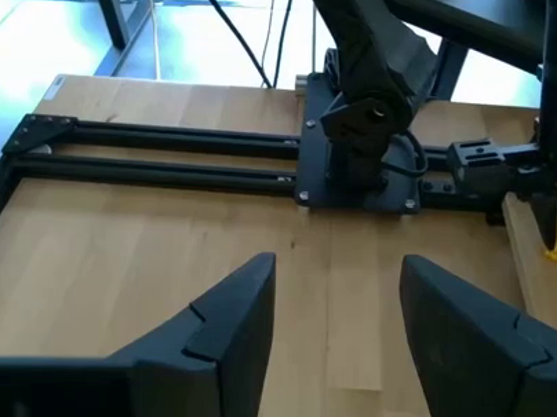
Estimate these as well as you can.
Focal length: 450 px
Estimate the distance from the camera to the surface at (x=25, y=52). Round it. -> 205 cm
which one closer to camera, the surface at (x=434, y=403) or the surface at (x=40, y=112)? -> the surface at (x=434, y=403)
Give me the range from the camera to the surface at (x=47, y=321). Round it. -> 39 cm
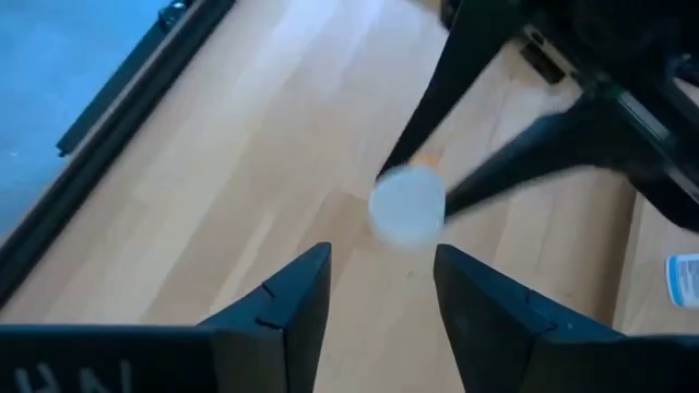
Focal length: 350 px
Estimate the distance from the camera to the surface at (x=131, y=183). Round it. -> 34 cm
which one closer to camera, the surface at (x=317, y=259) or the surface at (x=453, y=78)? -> the surface at (x=317, y=259)
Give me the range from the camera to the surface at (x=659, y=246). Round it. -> 36 cm
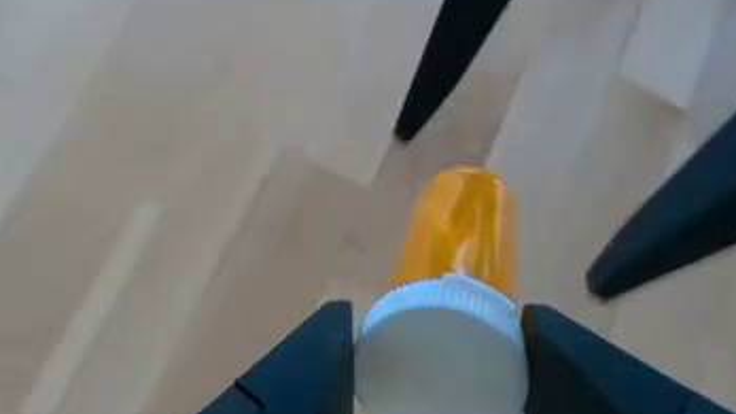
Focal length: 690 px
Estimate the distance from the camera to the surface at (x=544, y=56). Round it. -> 37 cm
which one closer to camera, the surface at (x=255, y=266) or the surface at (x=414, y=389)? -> the surface at (x=414, y=389)
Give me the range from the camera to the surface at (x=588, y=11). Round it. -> 38 cm
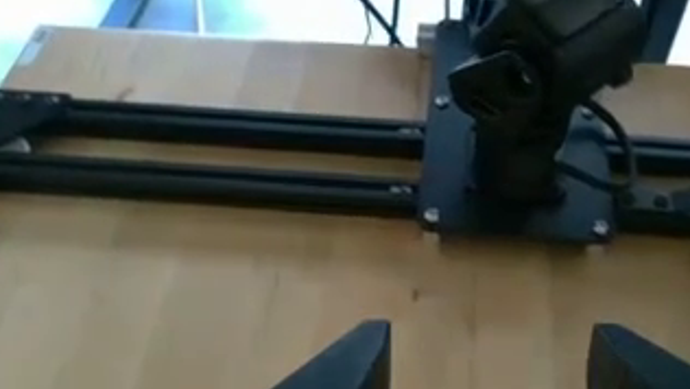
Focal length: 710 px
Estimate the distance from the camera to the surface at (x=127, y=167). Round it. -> 49 cm
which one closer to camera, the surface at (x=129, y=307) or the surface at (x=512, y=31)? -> the surface at (x=512, y=31)
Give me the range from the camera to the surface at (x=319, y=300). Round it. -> 43 cm
